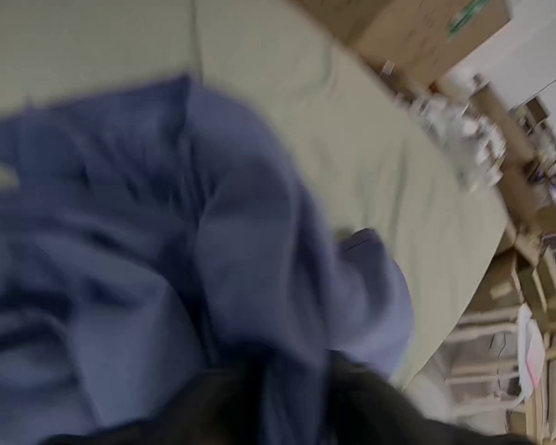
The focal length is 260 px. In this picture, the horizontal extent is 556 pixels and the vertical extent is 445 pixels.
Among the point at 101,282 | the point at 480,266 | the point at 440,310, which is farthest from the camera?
the point at 480,266

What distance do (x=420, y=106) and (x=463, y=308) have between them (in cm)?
48.0

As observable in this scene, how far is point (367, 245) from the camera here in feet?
0.706

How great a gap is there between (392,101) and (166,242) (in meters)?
0.561

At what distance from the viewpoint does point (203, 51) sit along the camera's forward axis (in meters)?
0.289

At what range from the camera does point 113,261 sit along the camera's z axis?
0.130m

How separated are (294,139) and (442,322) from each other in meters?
0.280

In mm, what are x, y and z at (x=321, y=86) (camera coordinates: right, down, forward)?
(66, -213, 377)

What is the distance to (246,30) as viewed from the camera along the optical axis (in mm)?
369

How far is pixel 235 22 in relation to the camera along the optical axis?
37.0cm

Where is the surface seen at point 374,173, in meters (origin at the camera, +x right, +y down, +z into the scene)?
(0.125, -0.065, 0.327)

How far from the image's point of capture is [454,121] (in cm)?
54.8

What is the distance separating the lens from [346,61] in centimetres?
50.8

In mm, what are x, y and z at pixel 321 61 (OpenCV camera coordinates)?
(77, -300, 431)

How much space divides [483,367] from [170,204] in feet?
4.237

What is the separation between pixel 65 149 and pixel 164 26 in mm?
256

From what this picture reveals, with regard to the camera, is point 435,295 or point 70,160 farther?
point 435,295

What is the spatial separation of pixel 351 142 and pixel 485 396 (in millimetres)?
915

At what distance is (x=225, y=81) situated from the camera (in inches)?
10.85

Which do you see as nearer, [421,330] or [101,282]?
[101,282]

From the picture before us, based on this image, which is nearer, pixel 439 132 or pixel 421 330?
pixel 421 330

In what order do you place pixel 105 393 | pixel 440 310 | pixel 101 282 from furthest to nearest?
pixel 440 310 > pixel 101 282 > pixel 105 393

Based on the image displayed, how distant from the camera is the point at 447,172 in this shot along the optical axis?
0.499m
